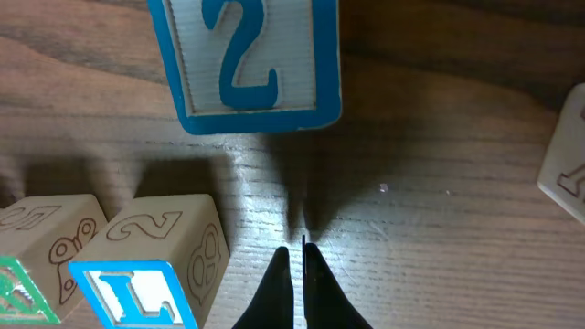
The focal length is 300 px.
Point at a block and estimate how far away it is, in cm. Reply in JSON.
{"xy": [149, 268], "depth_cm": 7.5}
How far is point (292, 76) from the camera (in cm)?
4.9
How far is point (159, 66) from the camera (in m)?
0.08
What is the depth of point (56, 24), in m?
0.08
